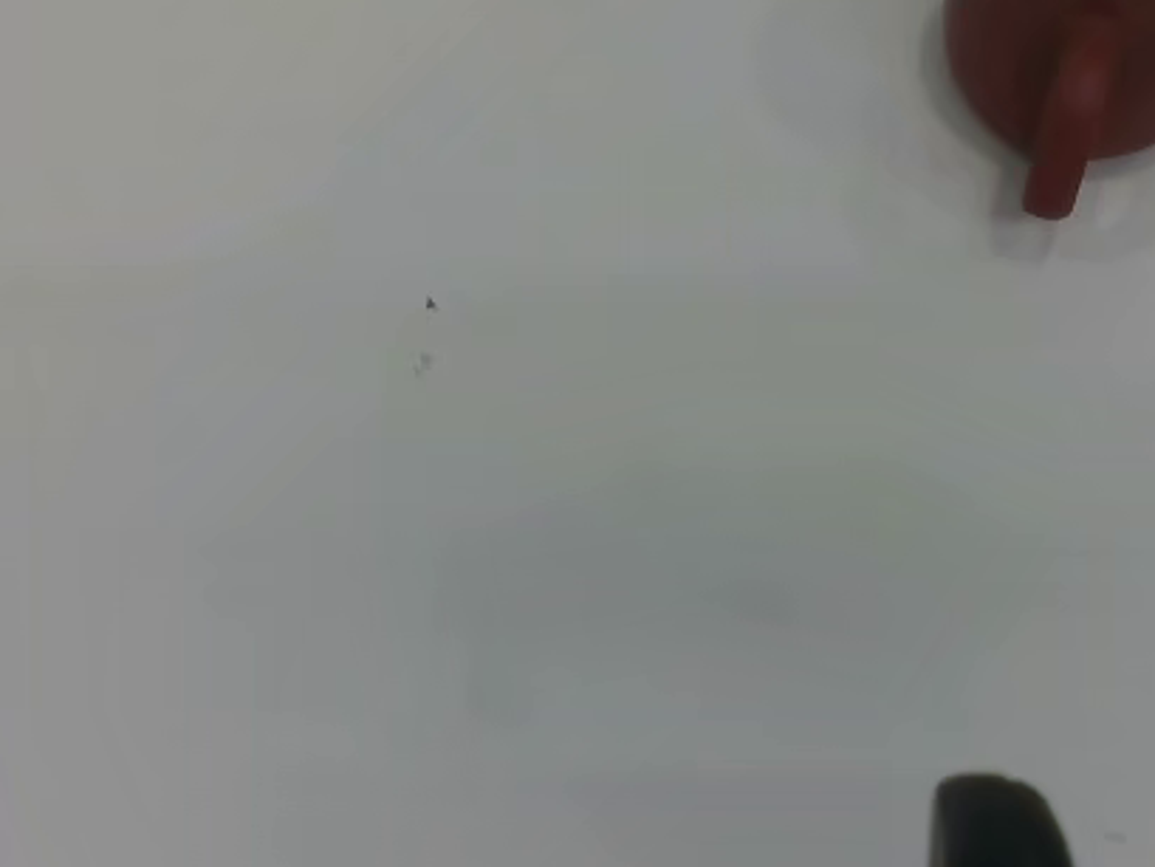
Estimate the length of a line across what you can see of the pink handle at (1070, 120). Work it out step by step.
Physical size ≈ 6.4 cm
Edges: (1044, 215), (1100, 17)
Size in the image = √((1100 - 1044)² + (215 - 17)²) = 206 px
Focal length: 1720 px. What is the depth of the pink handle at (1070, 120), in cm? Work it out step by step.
Distance from the camera = focal length · physical size / size in the image = 1720 · 6.4 / 206 = 53.4 cm
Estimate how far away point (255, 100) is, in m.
0.591
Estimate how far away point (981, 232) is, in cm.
56.0
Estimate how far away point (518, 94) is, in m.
0.590
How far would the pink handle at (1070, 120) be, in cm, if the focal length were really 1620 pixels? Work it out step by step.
Distance from the camera = focal length · physical size / size in the image = 1620 · 6.4 / 206 = 50.3 cm
